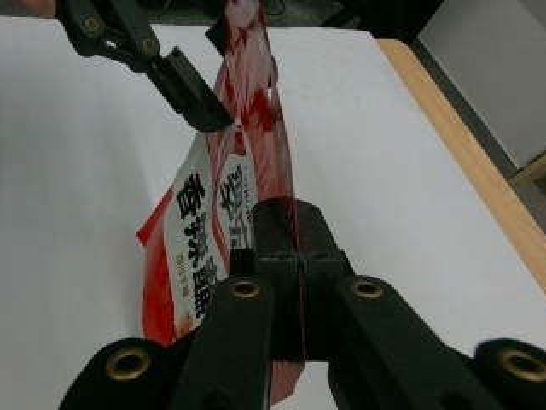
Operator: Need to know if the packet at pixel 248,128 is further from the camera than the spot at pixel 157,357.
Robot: Yes
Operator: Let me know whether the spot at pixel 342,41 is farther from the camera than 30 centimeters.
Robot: Yes
